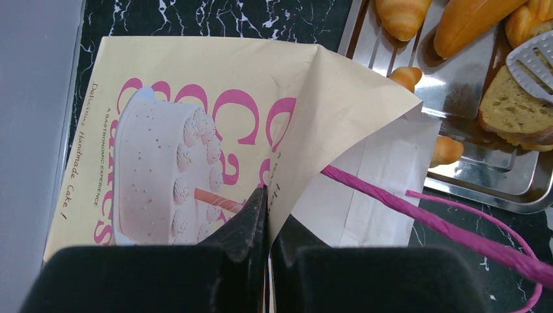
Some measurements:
Depth estimate for the spot at (499, 240), please. Give it in mm. Leave out the unit.
295
How far is the spot at (507, 32) from where the picture was taken in mm? Leave out the unit.
314
If you stretched a string from the spot at (127, 17) straight to the spot at (507, 32), how long would it be in mm? Leave out the unit.
472
Tell me the distance from the viewpoint to the spot at (454, 218). Give it in mm. Leave out the unit.
303
I need the actual distance from the spot at (454, 218) to the spot at (47, 45), not the on-screen one. Give it in mm. Leave out the unit.
552
Which is closer to the camera if you compare the spot at (127, 17) and the spot at (375, 100)?
spot at (375, 100)
Calculate the distance from the spot at (499, 240) to the spot at (20, 66). Give it in mm. Leave out the unit.
590
Give me the range from the camera to the spot at (20, 66). Give it in mm. Leave out the unit.
344
